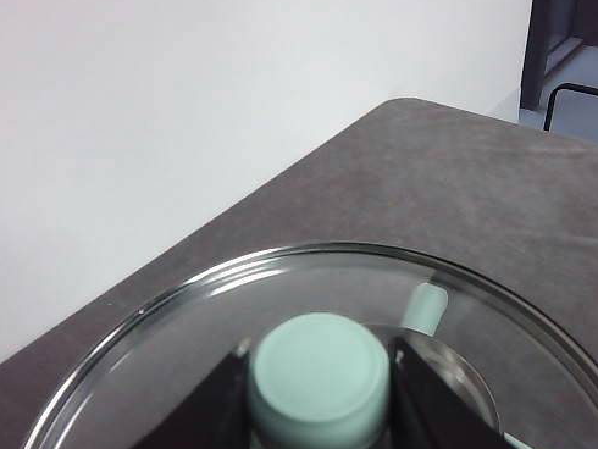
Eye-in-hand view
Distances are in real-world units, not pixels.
distance from pixel column 32, row 384 to pixel column 345, row 245 is roughly 52 centimetres
Of pixel column 32, row 384 and pixel column 345, row 245, the one nearer the lens is pixel column 345, row 245.
Pixel column 443, row 15 lies at roughly 107 centimetres from the camera.
The camera is separated from pixel column 75, row 409 by 16 centimetres.
Pixel column 476, row 223 appears at a camera distance of 72 centimetres.
Between pixel column 476, row 223 and pixel column 443, row 15, the distance is 54 centimetres.
From the viewpoint of this photo, pixel column 536, row 336 is 16 centimetres away.
